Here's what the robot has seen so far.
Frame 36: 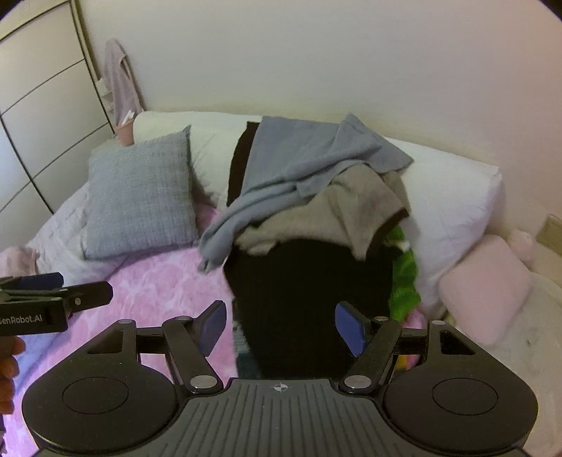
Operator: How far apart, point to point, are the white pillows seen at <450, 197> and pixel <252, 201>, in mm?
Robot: approx. 352 millimetres
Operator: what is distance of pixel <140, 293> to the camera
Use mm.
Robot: approx. 700 millimetres
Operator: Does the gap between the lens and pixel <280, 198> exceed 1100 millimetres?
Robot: no
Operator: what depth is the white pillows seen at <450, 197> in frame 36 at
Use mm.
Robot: approx. 390 millimetres
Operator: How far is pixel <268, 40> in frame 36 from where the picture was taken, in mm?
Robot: approx. 538 millimetres
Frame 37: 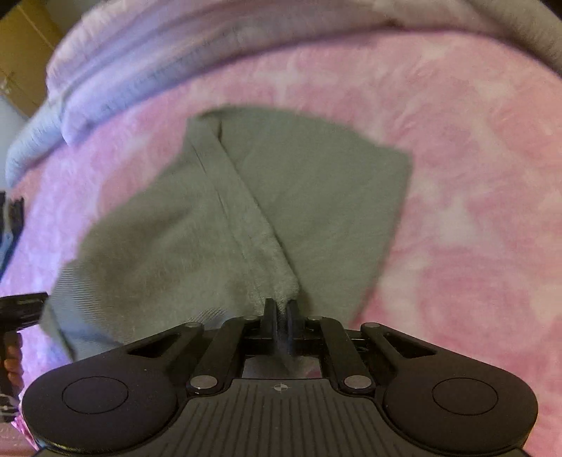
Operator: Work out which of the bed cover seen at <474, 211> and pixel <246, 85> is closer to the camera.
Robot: the bed cover seen at <474, 211>
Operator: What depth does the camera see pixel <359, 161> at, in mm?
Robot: approx. 278 millimetres
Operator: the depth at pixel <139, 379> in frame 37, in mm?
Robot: approx. 52 millimetres
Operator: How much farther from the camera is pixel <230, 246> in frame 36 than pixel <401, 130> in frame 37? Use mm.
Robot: 174 millimetres
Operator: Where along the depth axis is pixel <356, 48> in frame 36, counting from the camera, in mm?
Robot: approx. 434 millimetres
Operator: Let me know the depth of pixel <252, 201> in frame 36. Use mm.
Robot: approx. 448 millimetres
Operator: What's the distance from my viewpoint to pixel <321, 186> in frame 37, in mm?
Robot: approx. 273 millimetres
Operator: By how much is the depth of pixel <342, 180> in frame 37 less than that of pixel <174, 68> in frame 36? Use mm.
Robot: 568 millimetres
